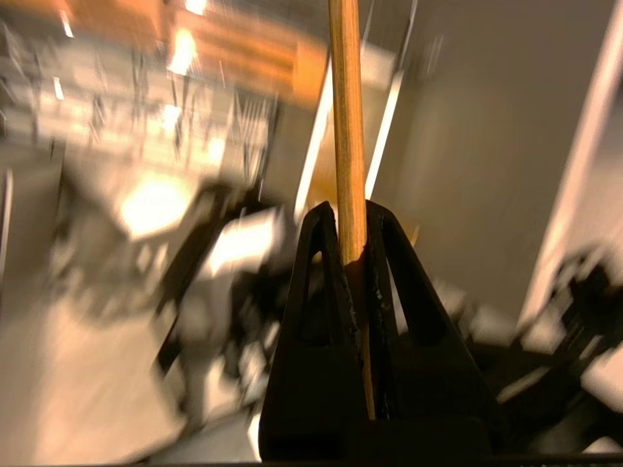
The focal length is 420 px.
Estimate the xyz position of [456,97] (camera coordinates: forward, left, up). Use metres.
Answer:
(0.365, -0.125, 0.118)

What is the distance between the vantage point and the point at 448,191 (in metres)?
0.366

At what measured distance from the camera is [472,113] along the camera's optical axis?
347 mm

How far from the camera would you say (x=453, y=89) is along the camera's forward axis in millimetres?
371

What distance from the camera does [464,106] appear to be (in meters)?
0.355

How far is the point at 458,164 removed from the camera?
357 mm

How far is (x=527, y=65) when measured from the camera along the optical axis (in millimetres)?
317

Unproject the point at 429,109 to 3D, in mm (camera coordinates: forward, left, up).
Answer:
(399, -111, 118)

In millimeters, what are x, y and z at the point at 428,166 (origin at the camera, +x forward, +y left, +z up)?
(391, -108, 63)

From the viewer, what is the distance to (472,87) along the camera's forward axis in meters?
0.349

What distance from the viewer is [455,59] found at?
0.372 m

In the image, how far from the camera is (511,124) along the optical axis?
0.314m
